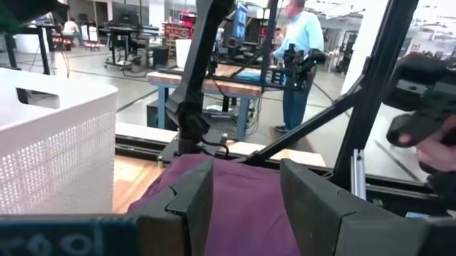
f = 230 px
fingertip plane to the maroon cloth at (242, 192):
24.3 cm
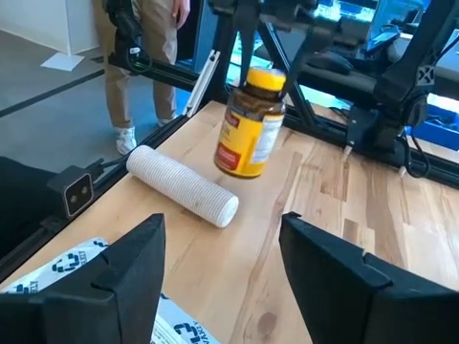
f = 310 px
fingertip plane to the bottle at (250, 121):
26.9 cm
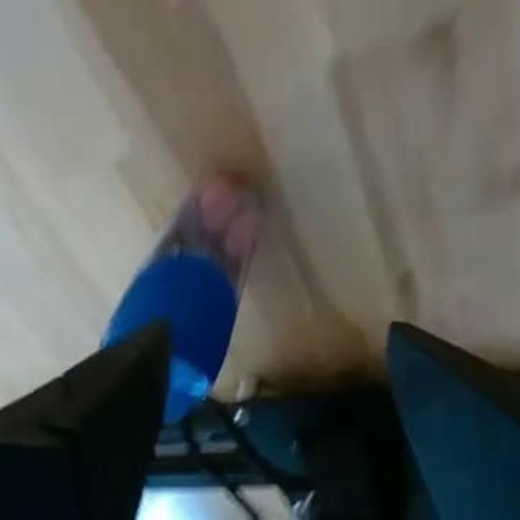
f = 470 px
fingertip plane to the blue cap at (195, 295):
4.1 cm
